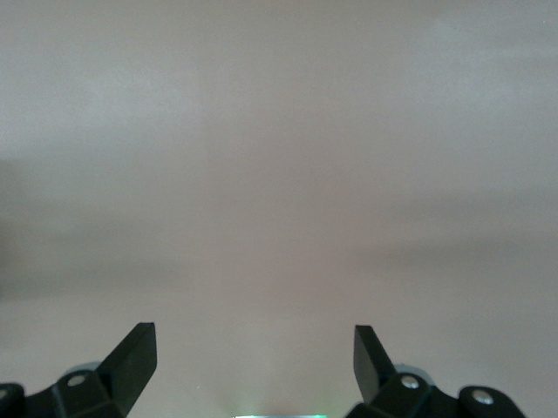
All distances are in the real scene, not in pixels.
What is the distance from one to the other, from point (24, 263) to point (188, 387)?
0.382m

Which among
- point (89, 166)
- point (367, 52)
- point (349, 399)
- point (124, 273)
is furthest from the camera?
point (349, 399)

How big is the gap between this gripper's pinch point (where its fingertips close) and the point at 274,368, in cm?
53.1

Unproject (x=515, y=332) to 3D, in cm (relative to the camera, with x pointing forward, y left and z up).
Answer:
(60.0, -42.1, -21.9)

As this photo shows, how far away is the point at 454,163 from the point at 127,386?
0.551 meters

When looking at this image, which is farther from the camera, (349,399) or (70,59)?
(349,399)

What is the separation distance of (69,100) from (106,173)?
5.02 inches

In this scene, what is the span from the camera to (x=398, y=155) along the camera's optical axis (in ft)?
1.764

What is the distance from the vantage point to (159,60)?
51.8cm

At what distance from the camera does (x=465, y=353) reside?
2.015 ft

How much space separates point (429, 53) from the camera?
50.2 cm

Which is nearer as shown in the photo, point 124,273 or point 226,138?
point 226,138

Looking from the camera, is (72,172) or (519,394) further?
(519,394)

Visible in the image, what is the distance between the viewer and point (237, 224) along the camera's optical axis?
573 mm

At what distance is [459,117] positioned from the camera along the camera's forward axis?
521 mm

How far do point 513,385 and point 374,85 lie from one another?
60.6cm

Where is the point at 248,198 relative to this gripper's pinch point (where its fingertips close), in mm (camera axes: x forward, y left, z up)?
(398, 43, 80)

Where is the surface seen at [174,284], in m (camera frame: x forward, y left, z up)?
(0.603, 0.191, -0.133)

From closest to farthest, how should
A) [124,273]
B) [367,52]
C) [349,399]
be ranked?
[367,52], [124,273], [349,399]

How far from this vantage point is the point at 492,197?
1.794ft

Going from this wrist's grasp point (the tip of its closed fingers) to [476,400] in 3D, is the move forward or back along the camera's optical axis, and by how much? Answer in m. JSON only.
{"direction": "back", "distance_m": 0.070}

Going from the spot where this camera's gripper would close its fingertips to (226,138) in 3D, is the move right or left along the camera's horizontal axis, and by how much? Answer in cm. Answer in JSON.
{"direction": "left", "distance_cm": 7.7}

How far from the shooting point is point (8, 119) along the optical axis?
0.547 m

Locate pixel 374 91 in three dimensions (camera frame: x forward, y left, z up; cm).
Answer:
(51.7, -14.3, 18.4)

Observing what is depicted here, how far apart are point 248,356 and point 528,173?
1.892 feet

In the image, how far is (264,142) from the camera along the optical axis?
1.773ft

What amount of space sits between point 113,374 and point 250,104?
47.1cm
